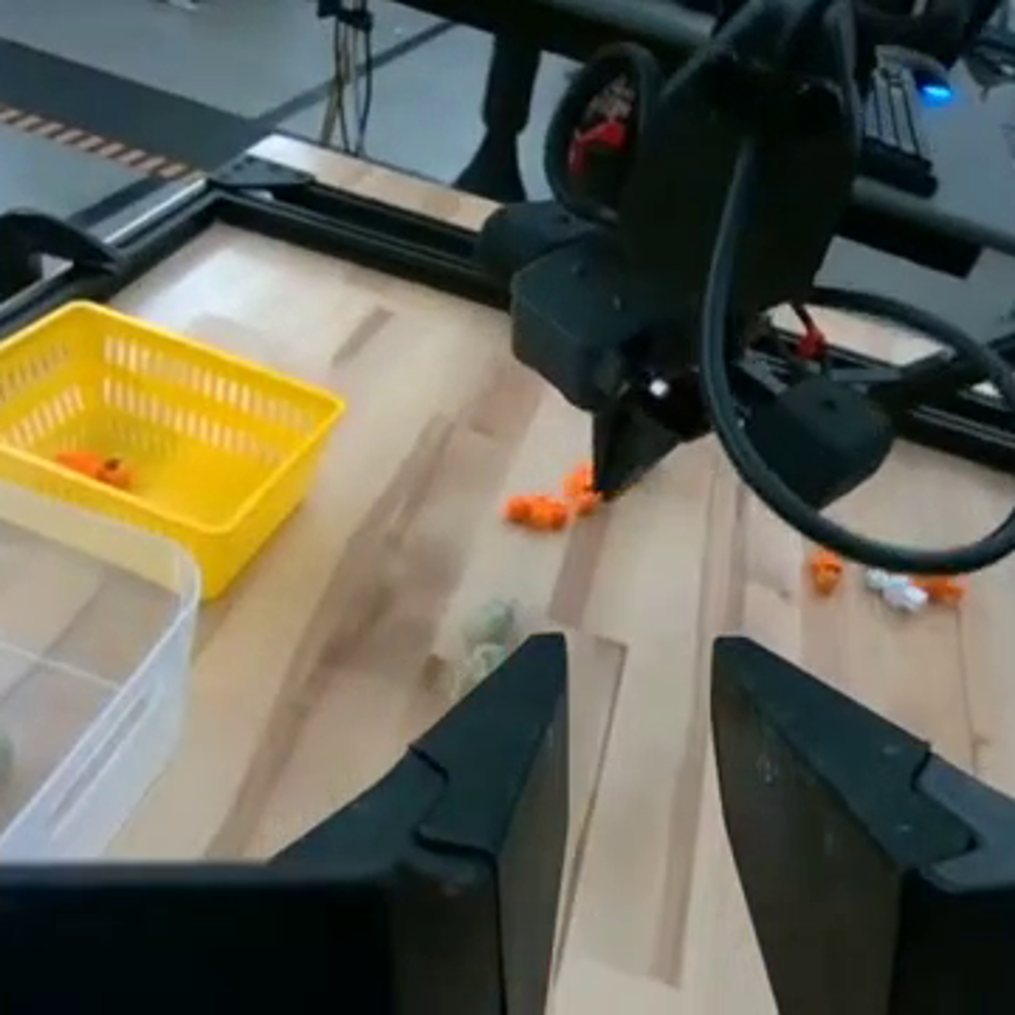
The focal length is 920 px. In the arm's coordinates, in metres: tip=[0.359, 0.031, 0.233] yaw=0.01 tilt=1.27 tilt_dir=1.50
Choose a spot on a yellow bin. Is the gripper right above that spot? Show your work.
Yellow bin: at (97, 384)
Spot straight below the gripper: below the picture
Offset right in the picture ≈ -0.207 m
Offset up in the picture ≈ 0.337 m
Picture right, in the arm's axes = (cos(yaw), sin(yaw)) = (cos(0.01), sin(0.01)) = (1.000, 0.010)
Picture up, in the arm's axes = (-sin(yaw), cos(yaw)) = (-0.010, 1.000)
Move = offset right × picture right + offset up × picture up = -0.207 × (1.000, 0.010) + 0.337 × (-0.010, 1.000) = (-0.210, 0.335) m
Goal = tip + move = (0.359, 0.031) + (-0.210, 0.335) = (0.149, 0.366) m
Length of the move = √((-0.210)² + 0.335²) = 0.395 m
Lined up (within 0.02 m)? 0.395 ≥ 0.02, so no
